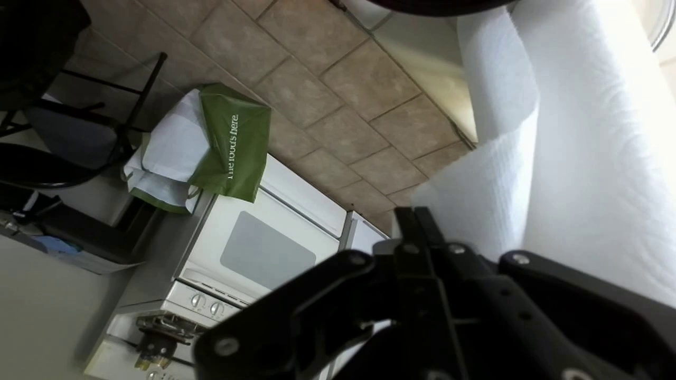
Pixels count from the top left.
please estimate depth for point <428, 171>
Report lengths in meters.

roughly 1.92 m

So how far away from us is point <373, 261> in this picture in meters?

roughly 0.12 m

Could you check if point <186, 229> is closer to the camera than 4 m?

yes

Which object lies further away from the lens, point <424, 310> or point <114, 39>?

point <114, 39>

